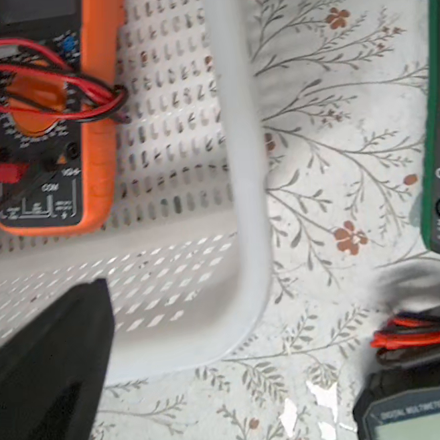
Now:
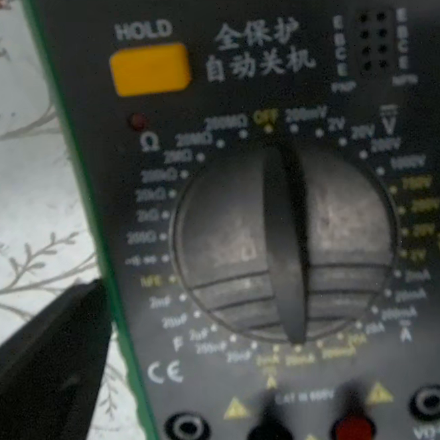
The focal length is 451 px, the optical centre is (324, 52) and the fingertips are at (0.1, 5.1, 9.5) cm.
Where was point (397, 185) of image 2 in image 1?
out of view
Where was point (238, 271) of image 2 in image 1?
out of view
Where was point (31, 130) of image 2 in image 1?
[393, 81]
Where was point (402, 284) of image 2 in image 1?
out of view
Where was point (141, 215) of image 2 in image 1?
out of view
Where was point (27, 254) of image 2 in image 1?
[372, 136]
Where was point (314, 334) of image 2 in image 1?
out of view
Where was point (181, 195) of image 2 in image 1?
out of view
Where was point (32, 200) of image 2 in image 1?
[383, 112]
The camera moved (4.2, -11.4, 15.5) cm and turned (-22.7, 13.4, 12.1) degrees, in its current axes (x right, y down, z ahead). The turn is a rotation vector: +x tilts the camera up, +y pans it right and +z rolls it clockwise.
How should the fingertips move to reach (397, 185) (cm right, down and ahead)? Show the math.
Same point in image 1: out of view, so can't triangulate
Depth ≈ 8.5 cm
Right of the camera ≈ 1.4 cm
Down from the camera ≈ 2.3 cm
Offset = (right, down, depth) - fingertips = (1.4, 2.3, 8.5) - (0.1, 5.1, 9.5) = (1.3, -2.8, -1.0) cm
Would the fingertips close on that exact spot? no
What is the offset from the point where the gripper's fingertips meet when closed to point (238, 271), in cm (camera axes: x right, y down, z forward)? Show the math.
Same point in image 1: out of view, so can't triangulate
Depth ≈ 8.7 cm
Right of the camera ≈ -1.7 cm
Down from the camera ≈ 4.0 cm
Offset = (right, down, depth) - fingertips = (-1.7, 4.0, 8.7) - (0.1, 5.1, 9.5) = (-1.8, -1.1, -0.8) cm
Would the fingertips close on that exact spot? maybe
